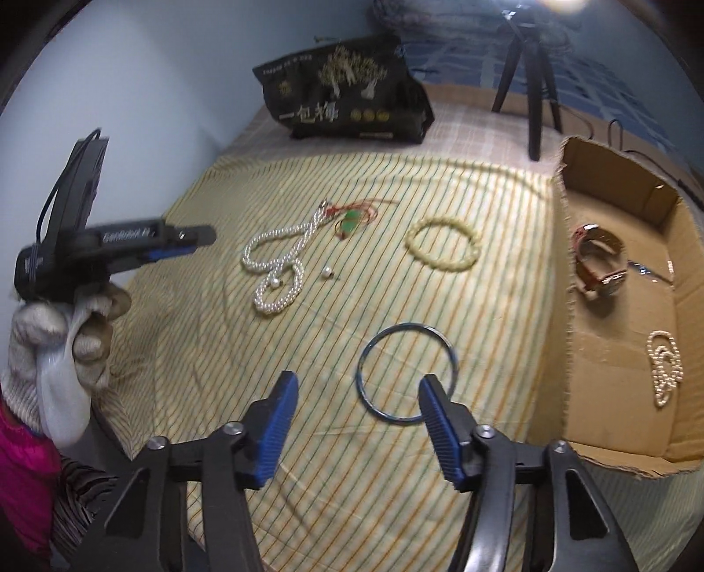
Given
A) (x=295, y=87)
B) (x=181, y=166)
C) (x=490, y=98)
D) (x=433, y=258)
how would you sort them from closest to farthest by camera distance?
(x=433, y=258), (x=295, y=87), (x=490, y=98), (x=181, y=166)

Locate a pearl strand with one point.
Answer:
[665,365]

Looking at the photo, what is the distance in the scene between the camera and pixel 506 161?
241mm

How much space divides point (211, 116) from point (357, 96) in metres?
0.346

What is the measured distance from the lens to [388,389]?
0.596 ft

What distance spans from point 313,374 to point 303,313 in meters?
0.054

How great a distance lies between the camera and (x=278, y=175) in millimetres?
327

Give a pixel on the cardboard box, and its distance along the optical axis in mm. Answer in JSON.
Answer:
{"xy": [566, 273], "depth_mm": 123}

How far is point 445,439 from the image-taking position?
7.6 centimetres

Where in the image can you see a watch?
(599,264)

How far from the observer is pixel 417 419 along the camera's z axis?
6.57 inches

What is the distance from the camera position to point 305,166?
12.46 inches

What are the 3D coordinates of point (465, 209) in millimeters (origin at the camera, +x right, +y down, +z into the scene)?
(103, -89, 225)

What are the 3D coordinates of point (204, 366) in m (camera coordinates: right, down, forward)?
(-0.151, 0.061, 0.239)

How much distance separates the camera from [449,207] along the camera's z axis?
9.08 inches

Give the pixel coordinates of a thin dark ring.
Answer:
(396, 327)

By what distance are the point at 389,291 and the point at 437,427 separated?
5.45 inches

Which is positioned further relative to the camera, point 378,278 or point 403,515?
point 378,278

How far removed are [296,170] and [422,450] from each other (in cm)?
33.9

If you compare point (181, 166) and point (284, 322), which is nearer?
point (284, 322)

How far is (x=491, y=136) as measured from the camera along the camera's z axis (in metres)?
0.266
